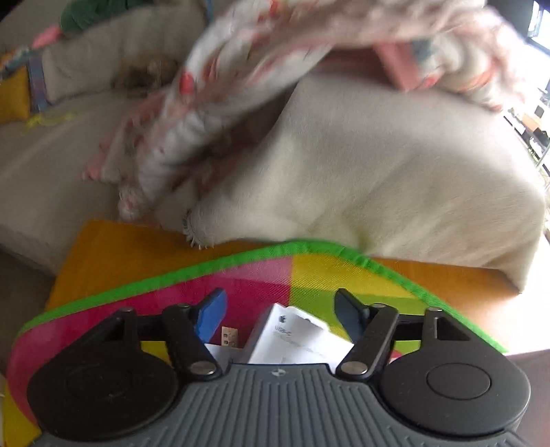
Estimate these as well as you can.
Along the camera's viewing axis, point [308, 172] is 16.3 centimetres out.
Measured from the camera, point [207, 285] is 19.9 centimetres away.
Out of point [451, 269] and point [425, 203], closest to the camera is point [425, 203].
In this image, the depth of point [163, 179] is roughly 24.6 centimetres.
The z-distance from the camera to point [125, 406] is 3.8 centimetres.
